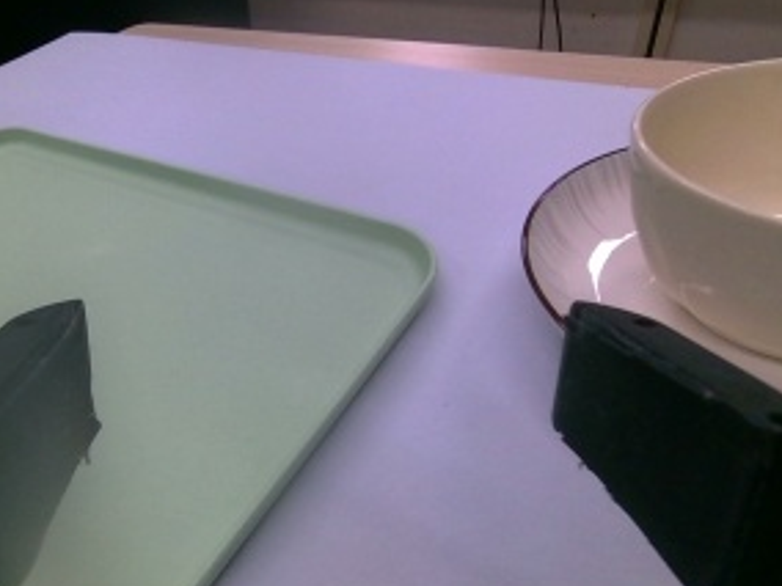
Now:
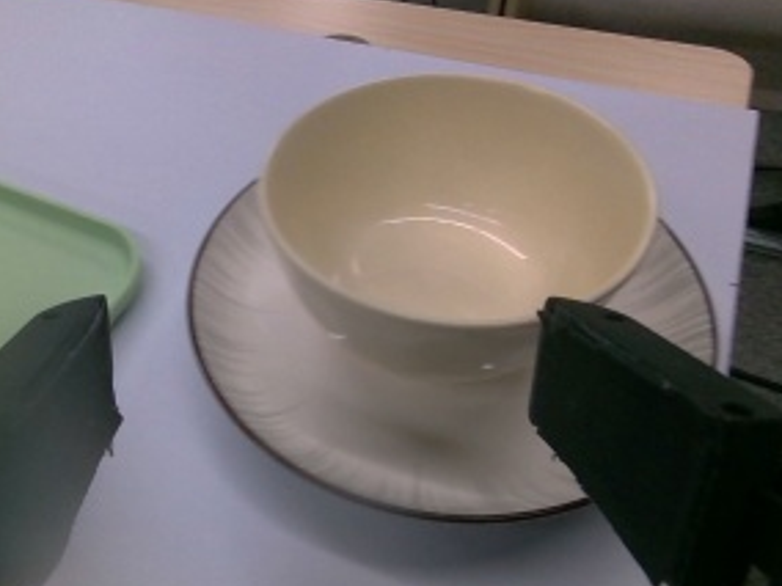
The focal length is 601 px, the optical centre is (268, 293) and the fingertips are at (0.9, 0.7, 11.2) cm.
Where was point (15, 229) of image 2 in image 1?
[285, 233]
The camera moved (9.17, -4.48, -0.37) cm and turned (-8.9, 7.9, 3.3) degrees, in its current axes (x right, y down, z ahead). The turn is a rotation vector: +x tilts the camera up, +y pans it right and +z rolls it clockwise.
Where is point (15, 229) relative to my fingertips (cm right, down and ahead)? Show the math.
Match in image 1: (285, 233)
Lens distortion: small
Without the rotation = (285, 233) rotated by (8.9, -7.9, -3.3) degrees = (195, 137)
Disparity in x = 195 − 15 = 180 px
Pixels from centre = 195 − 268 = -73 px
Depth = (focal length × move right − pixels from centre × move ahead) / disparity = (601 × 9.17 − (-73) × (-0.37)) / 180 = (5511.17 − 27.01) / 180 = 5484.16 / 180 = 30.5 cm
Right of the camera = (x − centre x) × depth / focal length = (15 − 268) × 30.5 / 601 = -12.8 cm
Down from the camera = (y − centre y) × depth / focal length = (229 − 293) × 30.5 / 601 = -3.2 cm
From the fingertips = (right, down, depth) − fingertips = (-12.8, -3.2, 30.5) − (0.9, 0.7, 11.2) = (-13.7, -3.9, 19.3) cm
Is that point where the fingertips would close? no
